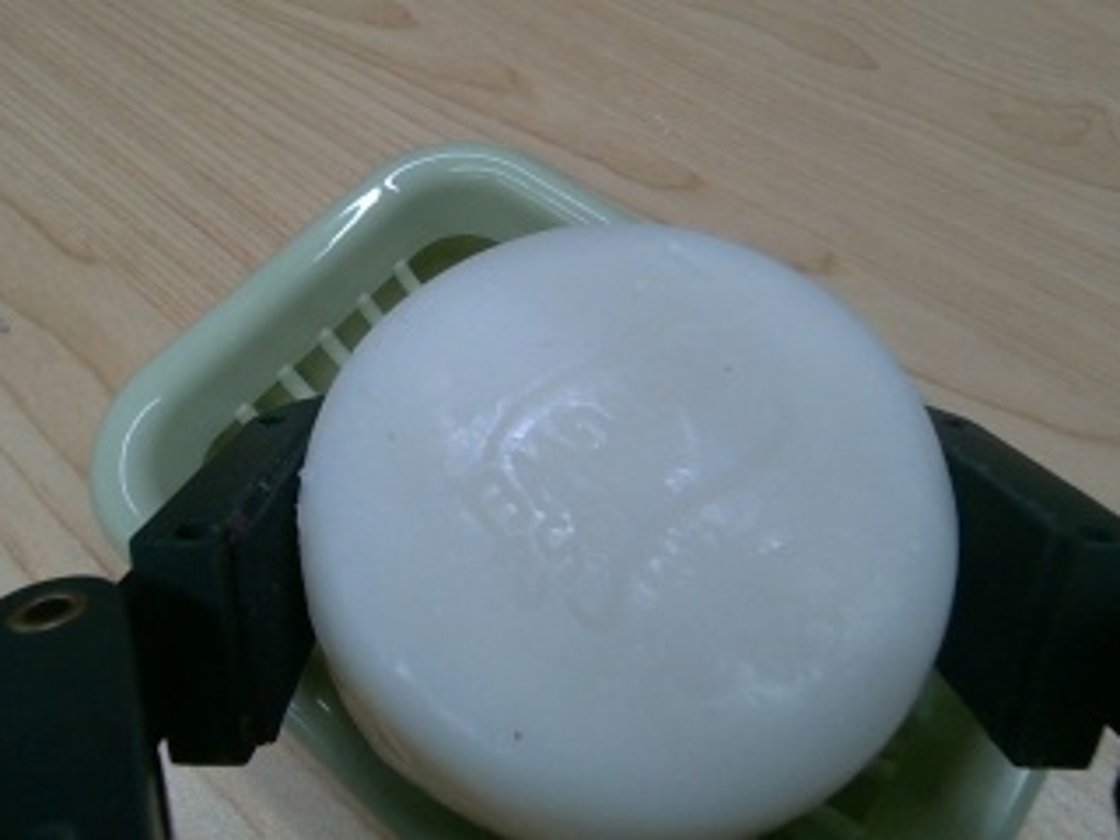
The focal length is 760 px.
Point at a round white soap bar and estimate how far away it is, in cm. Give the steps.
Location: (628, 516)
Endpoints: (302, 530), (953, 530)
Apparent size = 953 - 302 = 651 px
True size ~ 6.4 cm
Depth = focal length * true size / apparent size = 760 * 6.4 / 651 = 7.5 cm
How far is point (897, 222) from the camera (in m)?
0.159
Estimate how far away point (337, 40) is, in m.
0.185
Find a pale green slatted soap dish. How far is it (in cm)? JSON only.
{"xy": [453, 201], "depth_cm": 12.5}
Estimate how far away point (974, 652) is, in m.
0.079
